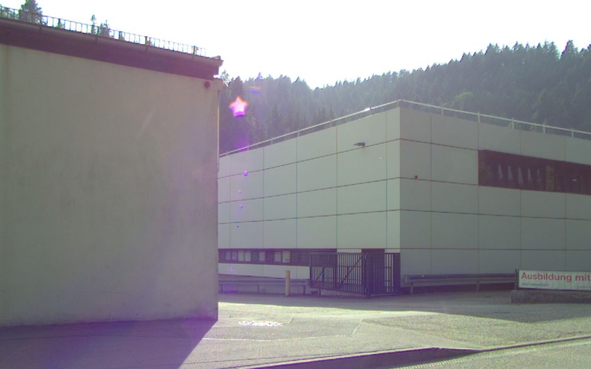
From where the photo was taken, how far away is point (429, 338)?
7.84m

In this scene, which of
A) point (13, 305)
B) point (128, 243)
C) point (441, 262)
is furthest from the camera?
point (441, 262)

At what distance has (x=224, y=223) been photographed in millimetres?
31986

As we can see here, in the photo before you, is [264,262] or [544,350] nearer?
[544,350]

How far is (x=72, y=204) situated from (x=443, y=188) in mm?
18355

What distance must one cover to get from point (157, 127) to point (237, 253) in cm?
2326

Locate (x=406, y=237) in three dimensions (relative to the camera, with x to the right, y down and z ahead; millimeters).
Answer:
(4335, 2057, 22221)

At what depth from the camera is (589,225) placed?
29573mm

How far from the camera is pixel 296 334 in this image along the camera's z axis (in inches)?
298

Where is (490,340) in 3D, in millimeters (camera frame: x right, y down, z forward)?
(2808, 2190, 8165)

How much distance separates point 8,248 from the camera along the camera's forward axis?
736 cm

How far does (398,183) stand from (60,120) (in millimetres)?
15968

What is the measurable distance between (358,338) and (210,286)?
9.74ft

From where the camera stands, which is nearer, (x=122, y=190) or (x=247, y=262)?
(x=122, y=190)

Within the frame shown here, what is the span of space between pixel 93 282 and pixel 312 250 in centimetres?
1625

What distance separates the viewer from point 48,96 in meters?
7.90

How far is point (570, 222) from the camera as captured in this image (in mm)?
28535

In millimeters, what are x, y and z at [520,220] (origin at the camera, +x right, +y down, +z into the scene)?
(10319, 1701, 26738)

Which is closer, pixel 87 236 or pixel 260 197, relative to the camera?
pixel 87 236

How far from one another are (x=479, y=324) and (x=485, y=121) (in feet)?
57.4

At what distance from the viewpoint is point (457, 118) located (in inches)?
967

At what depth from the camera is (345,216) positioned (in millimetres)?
24176

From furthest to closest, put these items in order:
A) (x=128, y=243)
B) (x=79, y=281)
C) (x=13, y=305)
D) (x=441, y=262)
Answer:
(x=441, y=262), (x=128, y=243), (x=79, y=281), (x=13, y=305)
